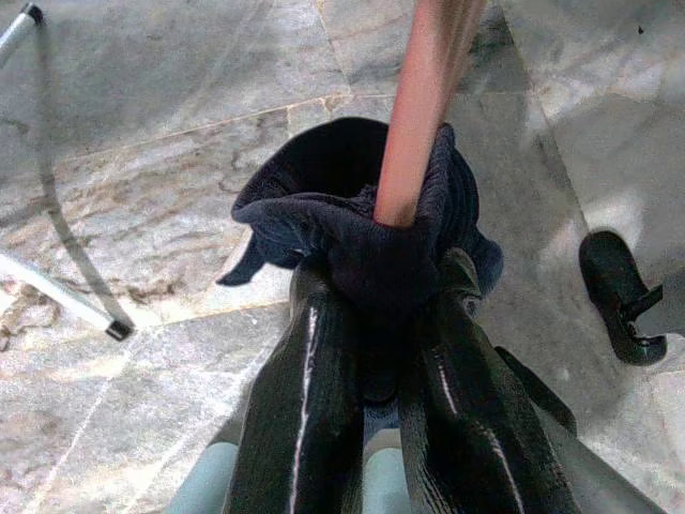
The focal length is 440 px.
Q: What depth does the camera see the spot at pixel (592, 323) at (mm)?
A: about 636mm
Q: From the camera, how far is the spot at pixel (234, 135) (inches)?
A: about 28.6in
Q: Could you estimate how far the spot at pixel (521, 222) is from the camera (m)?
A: about 0.661m
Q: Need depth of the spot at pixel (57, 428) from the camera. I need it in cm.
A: about 72.8cm
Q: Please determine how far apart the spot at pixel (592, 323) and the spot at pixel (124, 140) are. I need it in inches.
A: about 32.2in
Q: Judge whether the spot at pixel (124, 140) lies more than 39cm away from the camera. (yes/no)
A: yes
